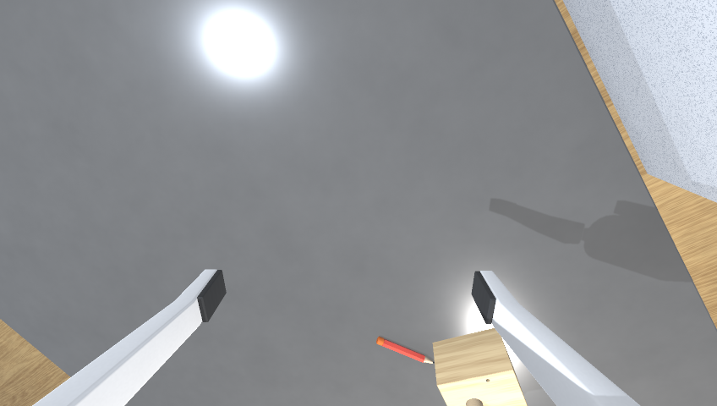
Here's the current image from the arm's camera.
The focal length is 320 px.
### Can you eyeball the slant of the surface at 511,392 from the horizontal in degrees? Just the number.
0

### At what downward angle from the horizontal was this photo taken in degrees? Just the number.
67

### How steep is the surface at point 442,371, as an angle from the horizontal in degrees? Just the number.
90

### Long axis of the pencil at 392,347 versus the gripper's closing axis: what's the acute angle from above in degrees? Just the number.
22

